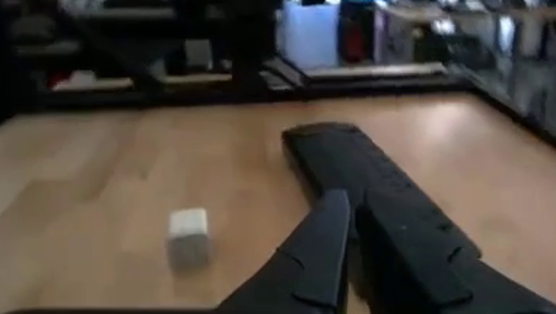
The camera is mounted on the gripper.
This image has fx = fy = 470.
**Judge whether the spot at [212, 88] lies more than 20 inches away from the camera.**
Yes.

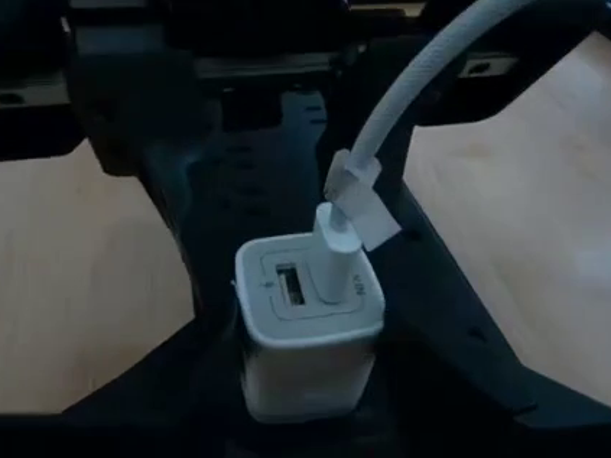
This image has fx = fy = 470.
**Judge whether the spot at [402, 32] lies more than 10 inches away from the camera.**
No.

